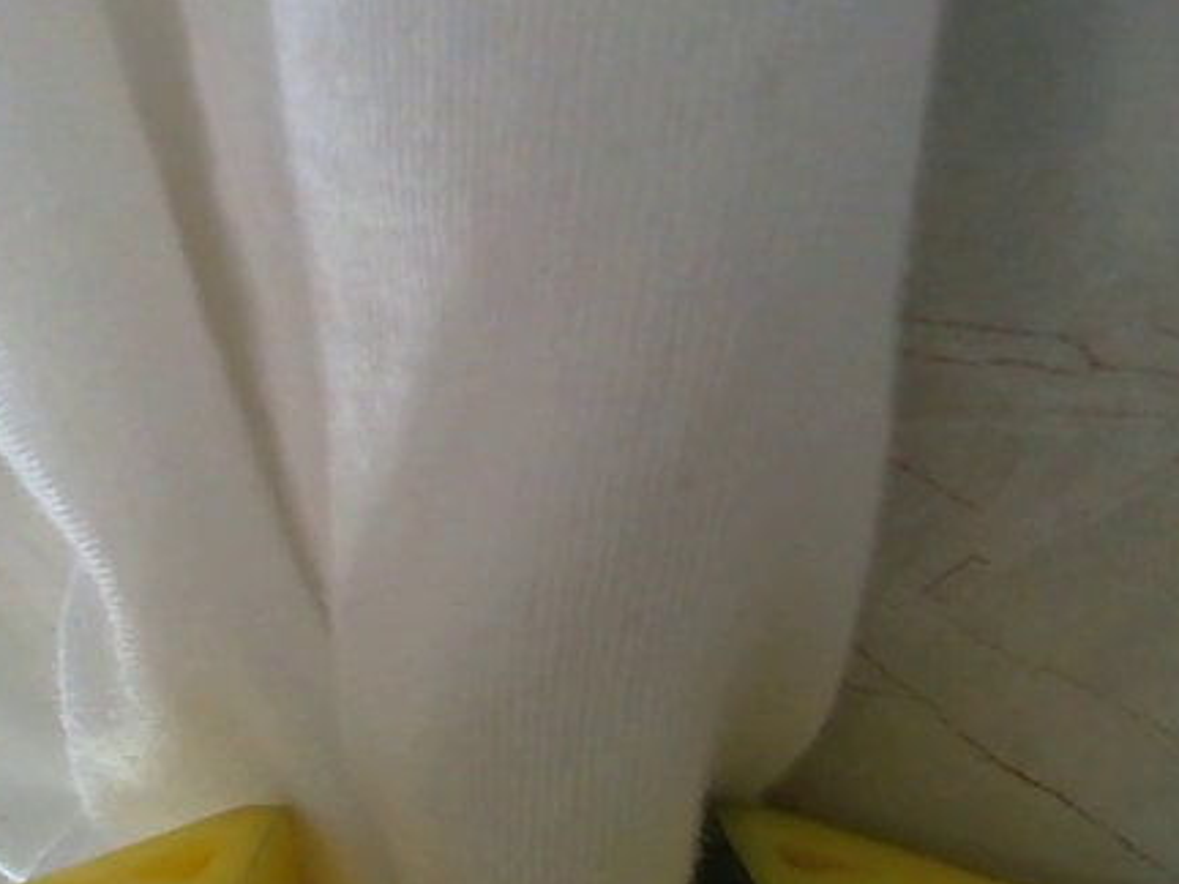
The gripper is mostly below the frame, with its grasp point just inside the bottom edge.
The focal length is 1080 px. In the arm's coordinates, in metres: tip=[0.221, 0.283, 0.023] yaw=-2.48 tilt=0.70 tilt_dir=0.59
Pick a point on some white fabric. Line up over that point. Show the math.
White fabric: pixel (454, 364)
Spot straight below the gripper: (493, 861)
Offset right in the image: about -0.005 m
Offset up in the image: about 0.044 m
Image right, in the arm's axes = (cos(yaw), sin(yaw)) = (cos(-2.48), sin(-2.48)) = (-0.789, -0.614)
Image up, in the arm's axes = (-sin(yaw), cos(yaw)) = (0.614, -0.789)
Move = offset right * image right + offset up * image up = -0.005 * (-0.789, -0.614) + 0.044 * (0.614, -0.789) = (0.031, -0.032) m
Goal = tip + move = (0.221, 0.283) + (0.031, -0.032) = (0.252, 0.251) m
Length of the move = sqrt(0.031^2 + (-0.032)^2) = 0.045 m
Lined up before the move (within 0.02 m)? 0.045 >= 0.02, so no
